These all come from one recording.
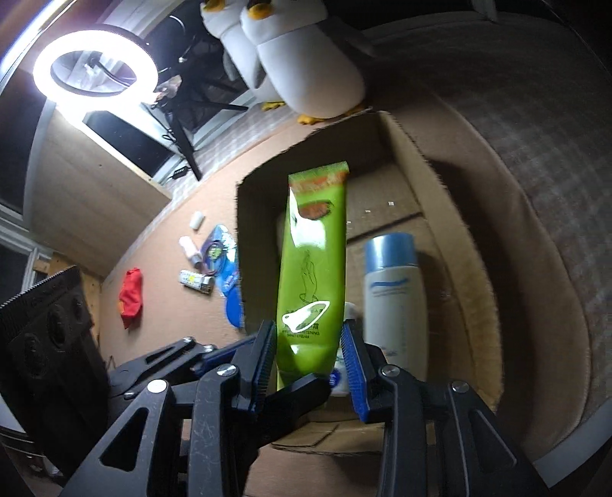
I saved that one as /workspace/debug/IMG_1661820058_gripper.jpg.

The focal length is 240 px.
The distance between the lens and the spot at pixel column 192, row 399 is 66 mm.
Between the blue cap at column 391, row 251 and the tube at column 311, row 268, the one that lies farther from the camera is the blue cap.
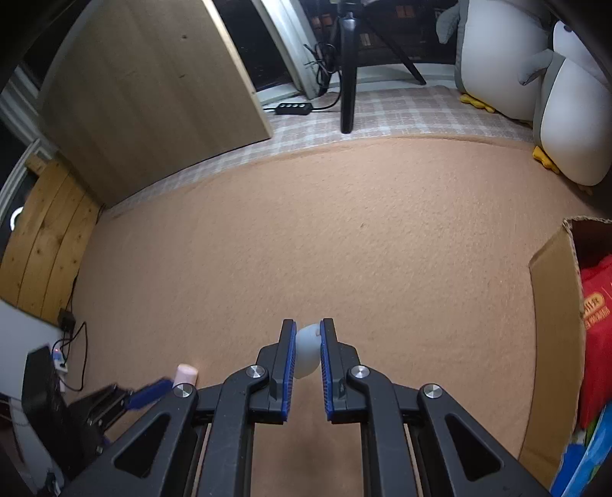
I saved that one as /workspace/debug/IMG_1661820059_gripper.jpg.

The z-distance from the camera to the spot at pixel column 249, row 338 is 194 mm.
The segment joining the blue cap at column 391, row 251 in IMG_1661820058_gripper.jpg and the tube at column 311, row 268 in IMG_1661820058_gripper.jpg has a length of 77 mm.
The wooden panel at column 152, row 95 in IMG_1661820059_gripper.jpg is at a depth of 241 mm.
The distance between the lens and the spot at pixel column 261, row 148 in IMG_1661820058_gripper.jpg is 351 mm.
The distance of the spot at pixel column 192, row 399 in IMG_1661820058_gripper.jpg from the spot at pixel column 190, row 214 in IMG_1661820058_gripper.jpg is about 414 mm.
